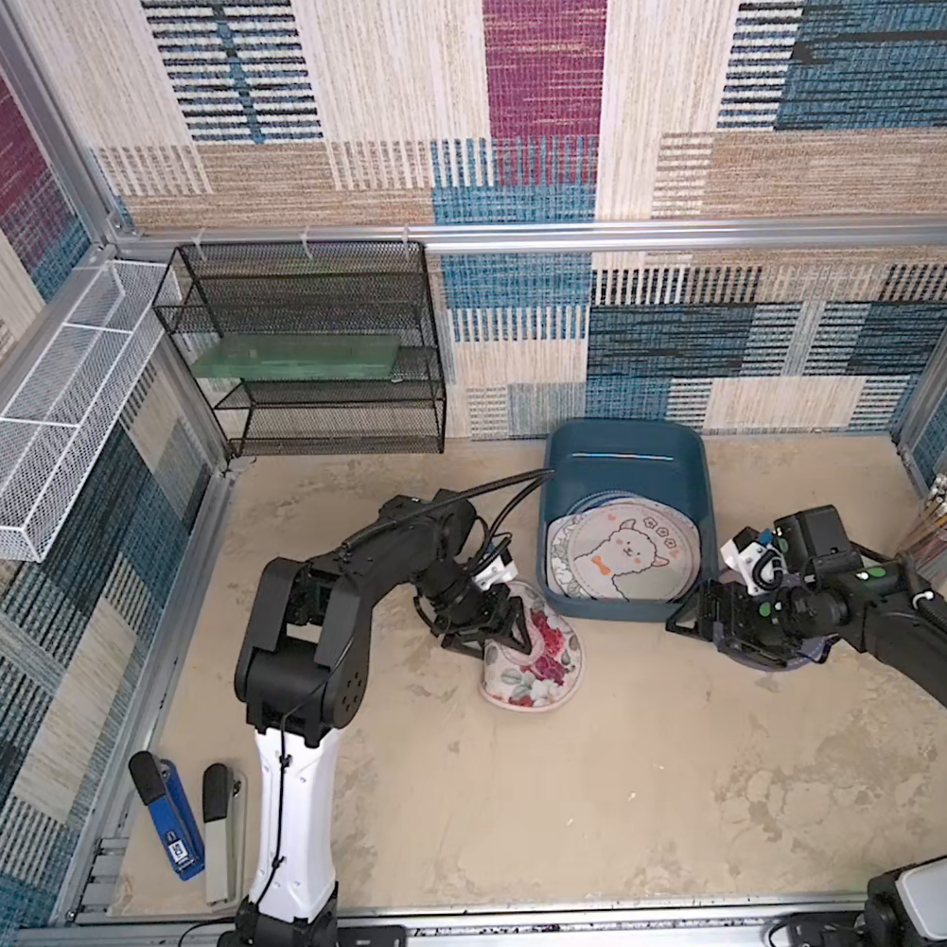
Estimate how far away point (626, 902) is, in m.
0.801
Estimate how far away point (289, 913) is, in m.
0.637
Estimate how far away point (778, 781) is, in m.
0.871
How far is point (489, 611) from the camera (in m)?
0.877
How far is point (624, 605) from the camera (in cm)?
100.8
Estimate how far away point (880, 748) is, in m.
0.896
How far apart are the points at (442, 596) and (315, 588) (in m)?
0.259
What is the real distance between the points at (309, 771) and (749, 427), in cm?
95.1
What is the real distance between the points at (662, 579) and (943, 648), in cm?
49.5
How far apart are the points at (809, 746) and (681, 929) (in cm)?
26.9
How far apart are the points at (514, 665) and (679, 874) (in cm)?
30.6
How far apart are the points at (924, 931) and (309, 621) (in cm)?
60.4
